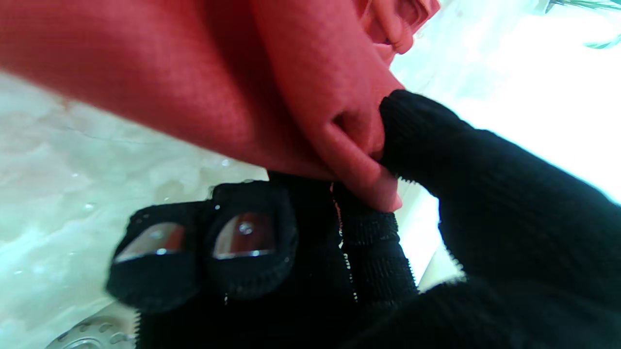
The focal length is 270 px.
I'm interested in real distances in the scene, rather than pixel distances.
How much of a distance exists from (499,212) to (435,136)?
0.082 ft

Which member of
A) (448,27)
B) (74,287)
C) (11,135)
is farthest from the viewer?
(448,27)

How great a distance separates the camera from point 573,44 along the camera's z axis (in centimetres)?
65.9

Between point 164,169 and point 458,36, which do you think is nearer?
point 164,169

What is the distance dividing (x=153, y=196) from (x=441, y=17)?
40.0cm

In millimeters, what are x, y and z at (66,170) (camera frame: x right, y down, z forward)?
(-122, -2, 130)

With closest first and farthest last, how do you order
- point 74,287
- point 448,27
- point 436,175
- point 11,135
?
point 436,175, point 11,135, point 74,287, point 448,27

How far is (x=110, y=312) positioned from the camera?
0.192m

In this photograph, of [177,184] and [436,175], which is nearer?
[436,175]

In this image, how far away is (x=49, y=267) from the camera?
0.147 metres

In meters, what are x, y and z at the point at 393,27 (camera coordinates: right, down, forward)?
(0.075, -0.136, 0.243)

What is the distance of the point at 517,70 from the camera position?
2.199 ft

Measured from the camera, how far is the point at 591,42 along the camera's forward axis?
64.9 cm

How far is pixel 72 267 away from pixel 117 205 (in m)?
0.046

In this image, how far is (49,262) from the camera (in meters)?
0.146

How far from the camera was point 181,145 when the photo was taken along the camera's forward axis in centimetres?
16.8

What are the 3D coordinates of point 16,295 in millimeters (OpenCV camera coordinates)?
(-161, 66, 141)

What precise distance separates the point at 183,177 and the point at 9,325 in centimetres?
12.3

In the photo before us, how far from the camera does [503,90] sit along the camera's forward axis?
0.654 metres

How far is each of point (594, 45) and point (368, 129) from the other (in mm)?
946

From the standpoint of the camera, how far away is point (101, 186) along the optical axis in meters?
0.146

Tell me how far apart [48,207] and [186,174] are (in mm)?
71
